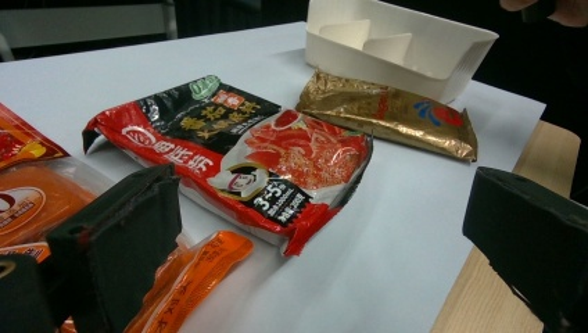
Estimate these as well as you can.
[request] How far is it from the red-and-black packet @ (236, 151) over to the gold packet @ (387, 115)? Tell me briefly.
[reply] Around 18 centimeters, point to point.
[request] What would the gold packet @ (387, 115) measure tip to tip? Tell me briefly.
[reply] Best guess, 19 centimeters.
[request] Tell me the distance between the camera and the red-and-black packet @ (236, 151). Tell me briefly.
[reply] Maybe 23 centimeters.
